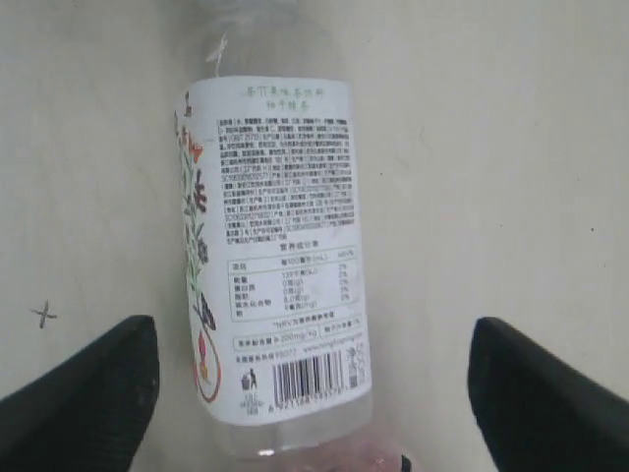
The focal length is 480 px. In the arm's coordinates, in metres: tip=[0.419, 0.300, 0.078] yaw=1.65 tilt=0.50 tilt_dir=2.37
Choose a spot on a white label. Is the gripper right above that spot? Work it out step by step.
White label: pixel (280, 257)
Going straight down, the gripper lands at: (267, 314)
Offset right in the picture ~ 0.003 m
Offset up in the picture ~ 0.018 m
Picture right, in the arm's axes = (cos(yaw), sin(yaw)) = (cos(1.65), sin(1.65)) = (-0.079, 0.997)
Picture up, in the arm's axes = (-sin(yaw), cos(yaw)) = (-0.997, -0.079)
Move = offset right * picture right + offset up * picture up = 0.003 * (-0.079, 0.997) + 0.018 * (-0.997, -0.079) = (-0.018, 0.002) m
New position = tip + move = (0.419, 0.300) + (-0.018, 0.002) = (0.401, 0.302) m
Length of the move = sqrt((-0.018)**2 + 0.002**2) = 0.018 m
Lined up (within 0.02 m)? 0.018 < 0.02, so yes
